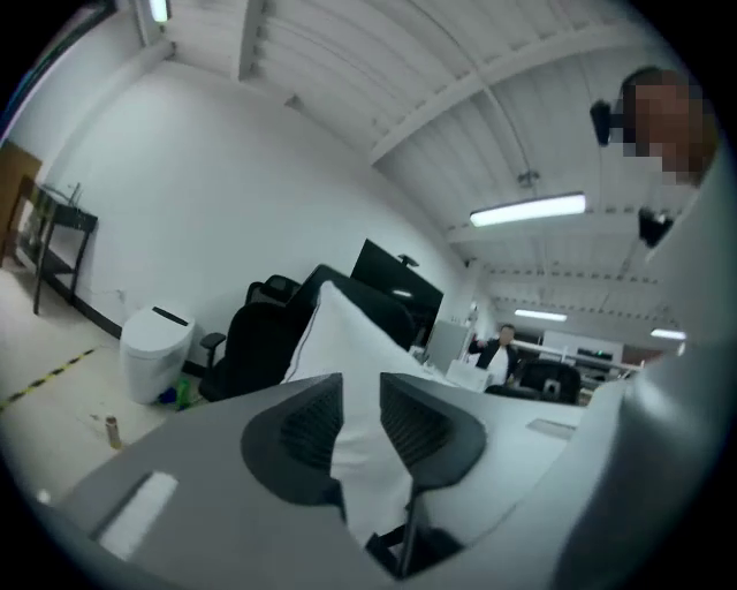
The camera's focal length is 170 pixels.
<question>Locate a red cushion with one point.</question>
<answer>The camera can't see the red cushion from here.</answer>
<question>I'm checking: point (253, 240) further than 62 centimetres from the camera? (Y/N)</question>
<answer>Y</answer>
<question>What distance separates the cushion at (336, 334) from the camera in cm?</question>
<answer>roughly 28 centimetres</answer>
